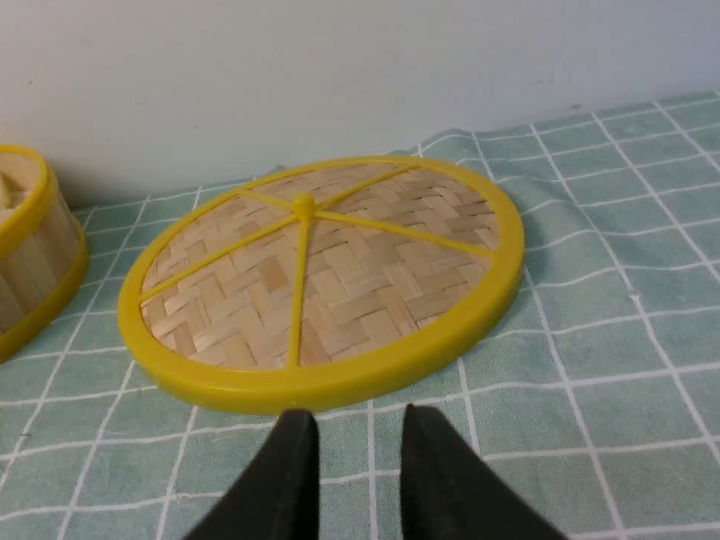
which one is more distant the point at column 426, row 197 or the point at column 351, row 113 point at column 351, row 113
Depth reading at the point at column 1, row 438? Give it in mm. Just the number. 368
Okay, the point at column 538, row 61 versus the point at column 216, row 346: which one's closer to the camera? point at column 216, row 346
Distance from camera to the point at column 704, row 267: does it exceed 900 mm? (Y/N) N
